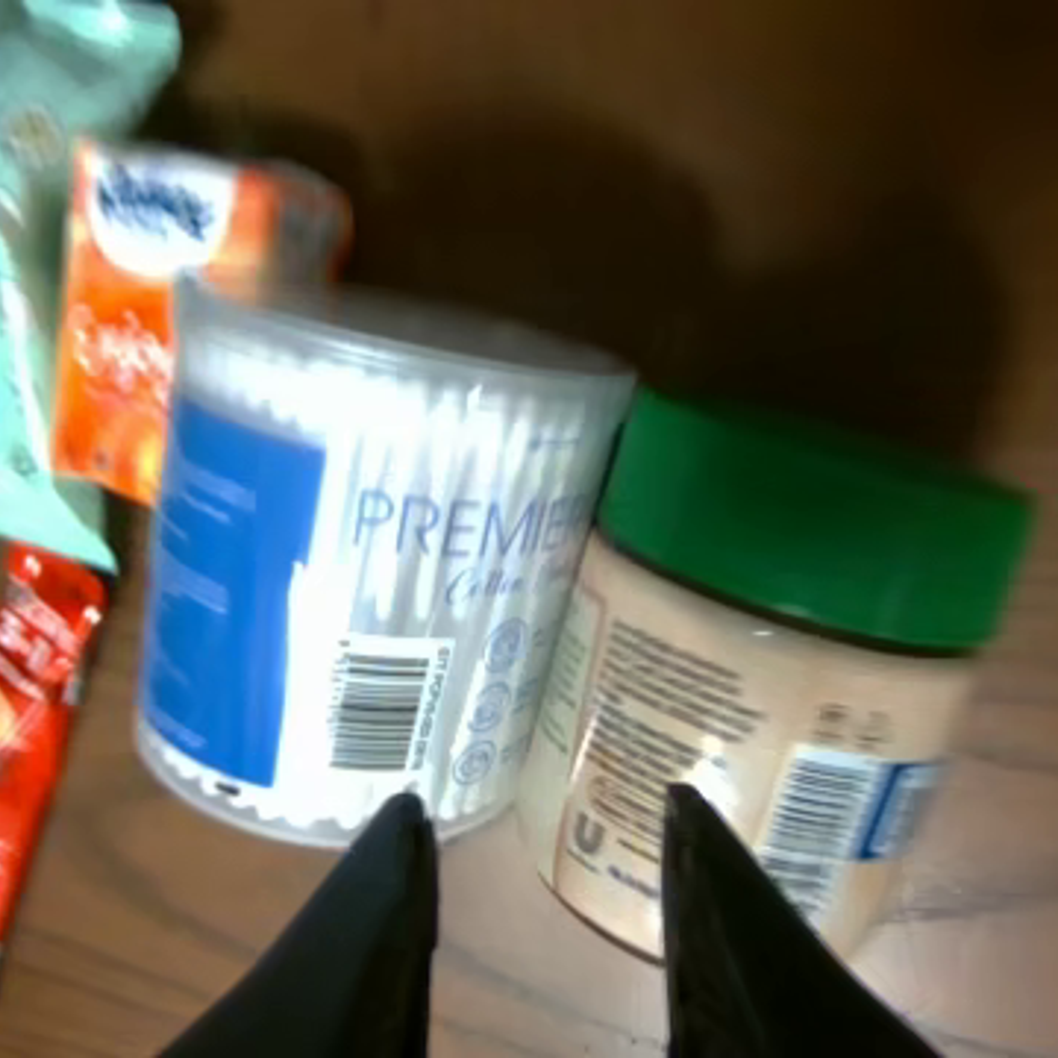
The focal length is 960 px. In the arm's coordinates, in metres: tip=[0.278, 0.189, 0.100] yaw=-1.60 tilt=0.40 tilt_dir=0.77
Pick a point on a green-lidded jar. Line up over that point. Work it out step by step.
Green-lidded jar: at (803, 559)
Where the gripper would land: (628, 708)
Error right in the image ≈ 0.024 m
Error up in the image ≈ 0.024 m
Image right, in the arm's axes = (cos(yaw), sin(yaw)) = (cos(-1.60), sin(-1.60)) = (-0.029, -1.000)
Image up, in the arm's axes = (-sin(yaw), cos(yaw)) = (1.000, -0.029)
Move = error right × image right + error up × image up = 0.024 × (-0.029, -1.000) + 0.024 × (1.000, -0.029) = (0.023, -0.025) m
Goal = tip + move = (0.278, 0.189) + (0.023, -0.025) = (0.301, 0.164) m
Distance to move = √(0.023² + (-0.025)²) = 0.034 m
Lined up before the move (within 0.02 m)? 0.034 ≥ 0.02, so no
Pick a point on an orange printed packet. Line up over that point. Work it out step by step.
Orange printed packet: at (239, 221)
Where the gripper would land: (628, 708)
Error right in the image ≈ -0.085 m
Error up in the image ≈ 0.079 m
Image right, in the arm's axes = (cos(yaw), sin(yaw)) = (cos(-1.60), sin(-1.60)) = (-0.029, -1.000)
Image up, in the arm's axes = (-sin(yaw), cos(yaw)) = (1.000, -0.029)
Move = error right × image right + error up × image up = -0.085 × (-0.029, -1.000) + 0.079 × (1.000, -0.029) = (0.081, 0.083) m
Goal = tip + move = (0.278, 0.189) + (0.081, 0.083) = (0.359, 0.272) m
Distance to move = √(0.081² + 0.083²) = 0.116 m
Lined up before the move (within 0.02 m)? 0.116 ≥ 0.02, so no
